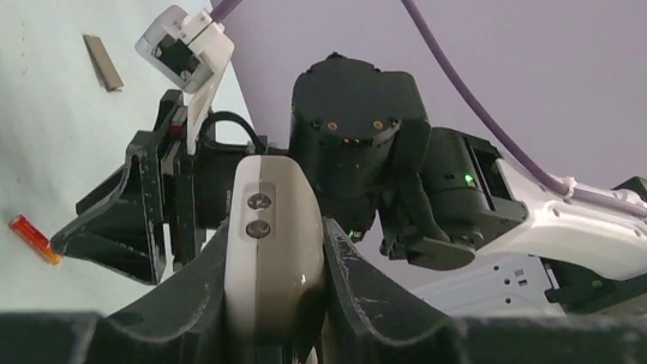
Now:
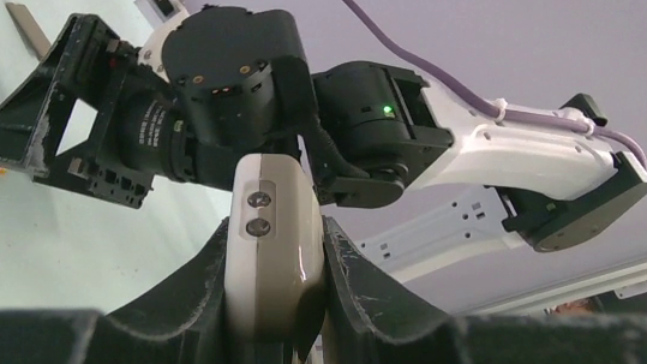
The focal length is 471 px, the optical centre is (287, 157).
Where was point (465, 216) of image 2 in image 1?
[506, 281]
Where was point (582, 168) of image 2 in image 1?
[639, 252]
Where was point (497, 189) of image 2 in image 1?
[544, 260]
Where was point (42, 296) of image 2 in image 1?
hidden
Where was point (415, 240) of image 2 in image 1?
[454, 299]
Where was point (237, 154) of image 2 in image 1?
hidden
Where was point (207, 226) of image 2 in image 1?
hidden
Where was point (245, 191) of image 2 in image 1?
moved
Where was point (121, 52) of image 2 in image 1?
moved
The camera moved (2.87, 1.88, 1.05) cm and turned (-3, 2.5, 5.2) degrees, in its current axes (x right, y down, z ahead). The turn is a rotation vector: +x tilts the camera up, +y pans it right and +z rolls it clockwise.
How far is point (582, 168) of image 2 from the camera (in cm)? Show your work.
In image 1: (639, 252)
Lens distortion: small
Corrected for the turn = (639, 252) rotated by (3, -2.5, -5.2) degrees = (611, 194)
Parallax in x = 611 - 582 = 29 px
Pixels from centre = 611 - 287 = 324 px
Depth = (focal length * move right - pixels from centre * move ahead) / parallax = (471 * 2.87 - 324 * 1.05) / 29 = (1351.77 - 340.2) / 29 = 1011.57 / 29 = 34.9 cm
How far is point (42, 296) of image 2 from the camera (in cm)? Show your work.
In image 1: hidden, so can't triangulate
Estimated depth ≈ 33.5 cm
